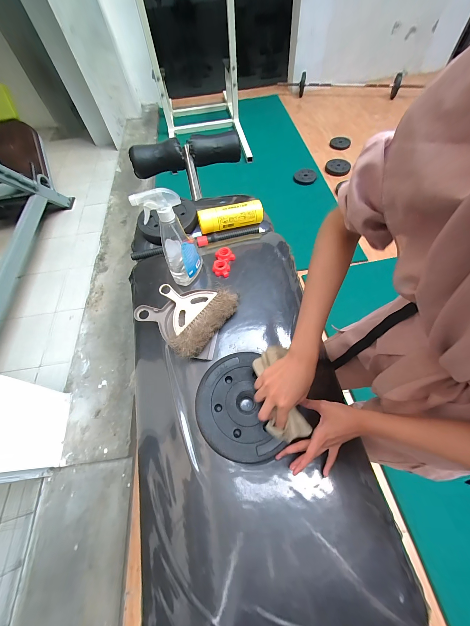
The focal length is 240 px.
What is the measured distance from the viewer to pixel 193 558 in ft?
1.267

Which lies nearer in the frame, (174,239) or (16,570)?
(174,239)

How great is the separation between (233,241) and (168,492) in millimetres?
610

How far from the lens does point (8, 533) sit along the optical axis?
3.712 feet

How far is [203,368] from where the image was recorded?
1.673 feet

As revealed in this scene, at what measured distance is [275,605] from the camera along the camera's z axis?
1.183 ft

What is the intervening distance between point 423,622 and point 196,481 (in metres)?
0.428

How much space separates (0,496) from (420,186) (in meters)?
2.074

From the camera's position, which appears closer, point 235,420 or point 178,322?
point 235,420

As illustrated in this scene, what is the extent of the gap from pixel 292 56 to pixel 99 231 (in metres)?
2.047

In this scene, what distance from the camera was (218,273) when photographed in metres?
0.600

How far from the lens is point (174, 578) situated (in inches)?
15.16

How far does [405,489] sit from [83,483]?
127.5 centimetres

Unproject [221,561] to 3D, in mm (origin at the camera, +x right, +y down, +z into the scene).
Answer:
(-21, 391, 380)

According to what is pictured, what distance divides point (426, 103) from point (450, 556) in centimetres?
131.1

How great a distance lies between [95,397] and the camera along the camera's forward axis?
3.566 feet

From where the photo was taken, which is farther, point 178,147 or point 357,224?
point 178,147

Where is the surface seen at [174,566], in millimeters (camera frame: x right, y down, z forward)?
(-98, 409, 389)

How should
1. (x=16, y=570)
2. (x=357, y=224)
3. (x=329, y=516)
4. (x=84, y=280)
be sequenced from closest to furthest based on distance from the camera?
(x=357, y=224)
(x=329, y=516)
(x=16, y=570)
(x=84, y=280)

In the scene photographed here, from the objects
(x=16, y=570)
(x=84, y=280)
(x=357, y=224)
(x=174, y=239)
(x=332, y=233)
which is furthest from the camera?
(x=84, y=280)

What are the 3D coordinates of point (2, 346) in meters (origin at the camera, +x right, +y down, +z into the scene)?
(-1.556, 0.222, 1.612)

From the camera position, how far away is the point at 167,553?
39.8cm

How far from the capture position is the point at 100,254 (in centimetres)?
155.8
